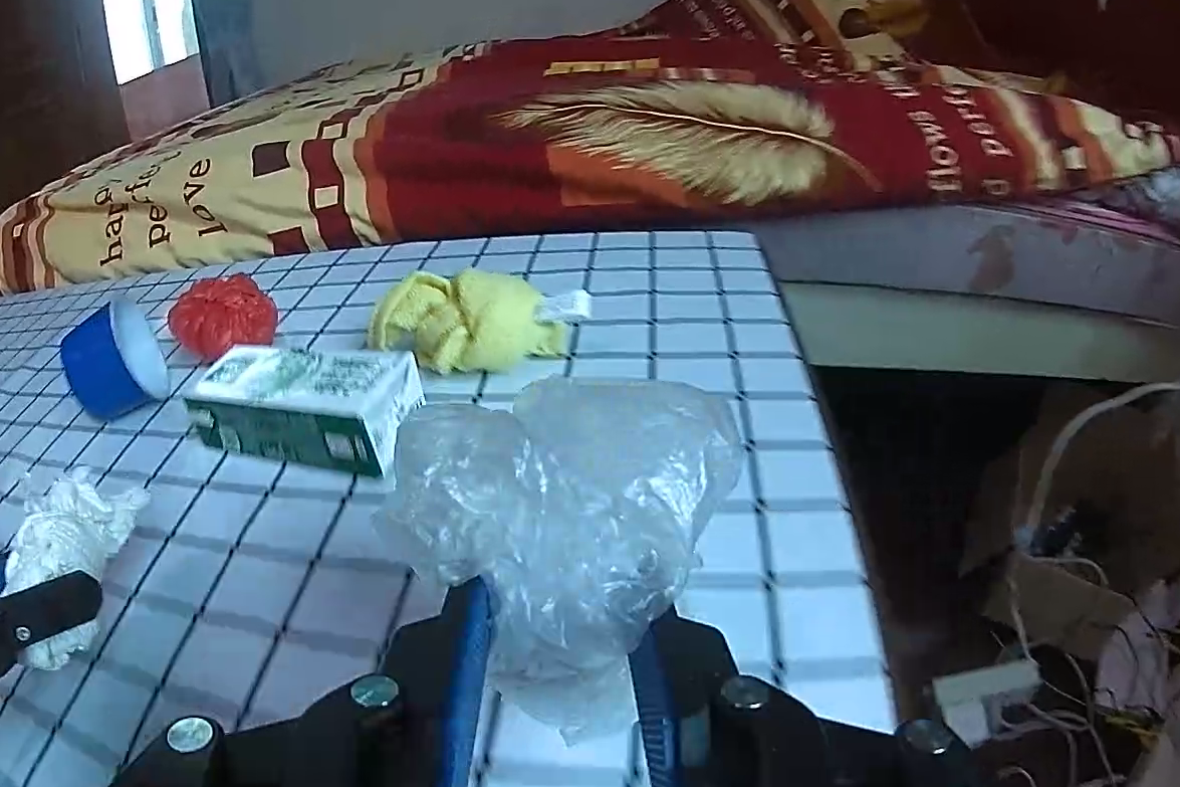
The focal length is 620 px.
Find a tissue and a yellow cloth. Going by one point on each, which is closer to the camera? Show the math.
Tissue: pixel (64, 537), depth ≈ 17.0 cm
Yellow cloth: pixel (467, 321), depth ≈ 32.3 cm
Compare the depths: 17.0 < 32.3
Closer: tissue
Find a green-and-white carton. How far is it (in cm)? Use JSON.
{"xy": [305, 410], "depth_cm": 27.2}
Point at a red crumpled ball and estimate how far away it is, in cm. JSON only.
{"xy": [222, 316], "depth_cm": 37.2}
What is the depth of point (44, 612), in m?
0.148
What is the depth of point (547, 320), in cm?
33.2
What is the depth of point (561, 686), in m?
0.116
